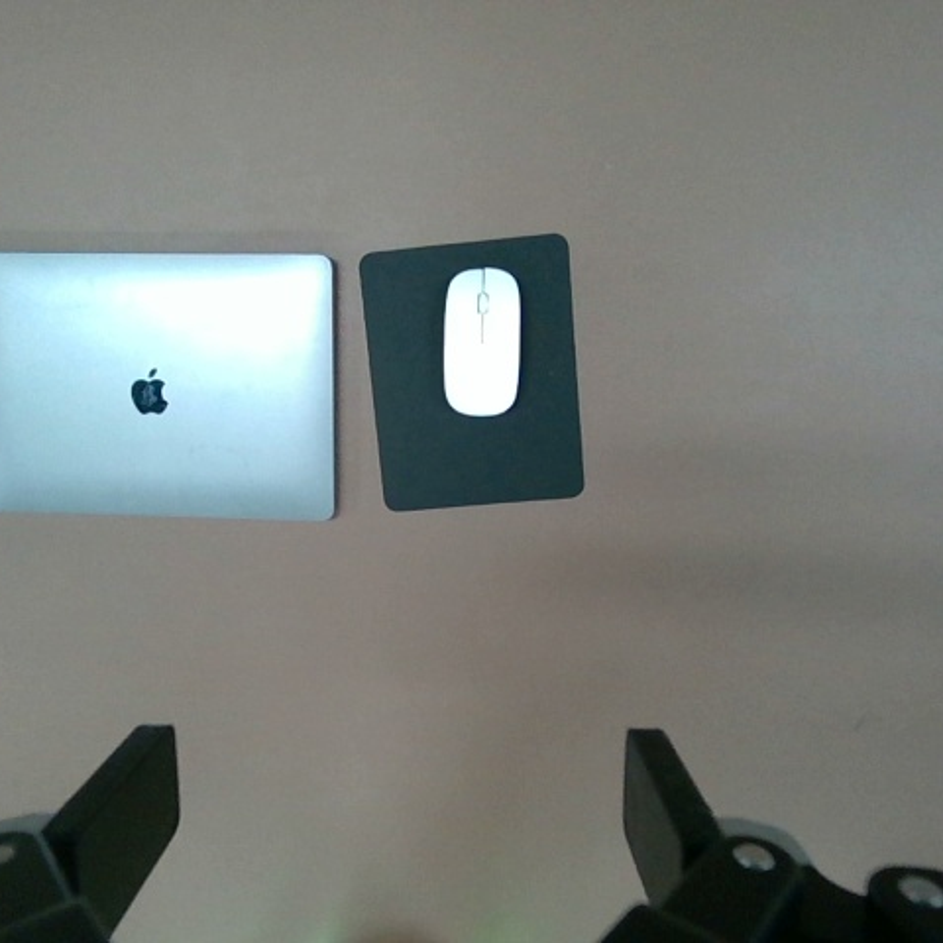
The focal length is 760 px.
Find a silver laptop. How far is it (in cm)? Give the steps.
Pixel: (148, 384)
Opposite edges: (147, 256), (147, 513)
Size in the image = 513 - 256 = 257 px
True size ~ 20.9 cm
Depth = focal length * true size / size in the image = 760 * 20.9 / 257 = 61.8 cm
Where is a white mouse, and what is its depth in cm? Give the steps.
Pixel: (484, 295)
Opposite edges: (482, 268), (482, 415)
Size in the image = 415 - 268 = 147 px
True size ~ 11.3 cm
Depth = focal length * true size / size in the image = 760 * 11.3 / 147 = 58.4 cm
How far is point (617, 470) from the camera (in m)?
0.620
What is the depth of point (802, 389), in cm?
60.2
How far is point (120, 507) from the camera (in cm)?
63.8
